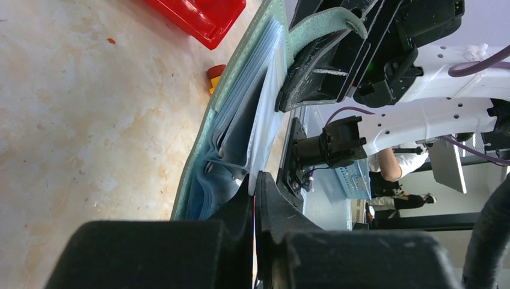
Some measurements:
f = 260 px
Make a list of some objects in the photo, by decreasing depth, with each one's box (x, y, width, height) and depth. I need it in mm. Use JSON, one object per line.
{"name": "red and yellow toy", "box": [207, 64, 19, 31], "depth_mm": 339}
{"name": "red plastic tray", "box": [144, 0, 102, 50], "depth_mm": 298}

